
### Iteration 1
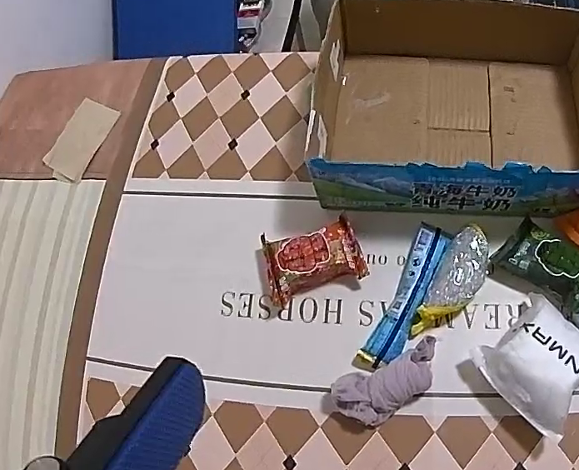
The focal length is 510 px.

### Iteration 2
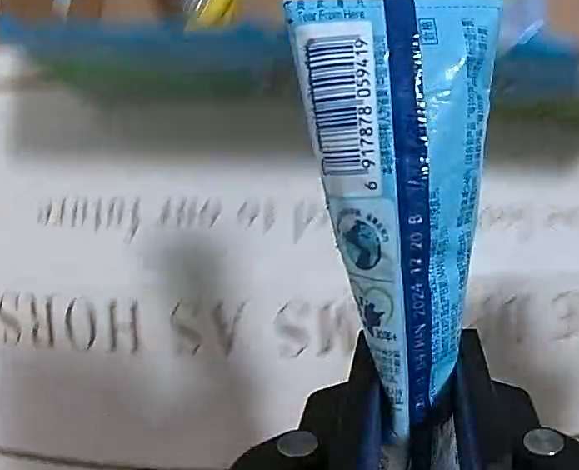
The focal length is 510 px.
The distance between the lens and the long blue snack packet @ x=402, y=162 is 7.5 centimeters.
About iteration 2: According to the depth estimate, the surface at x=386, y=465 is 9.3 centimeters from the camera.
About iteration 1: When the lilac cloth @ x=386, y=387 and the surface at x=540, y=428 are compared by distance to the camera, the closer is the surface at x=540, y=428.
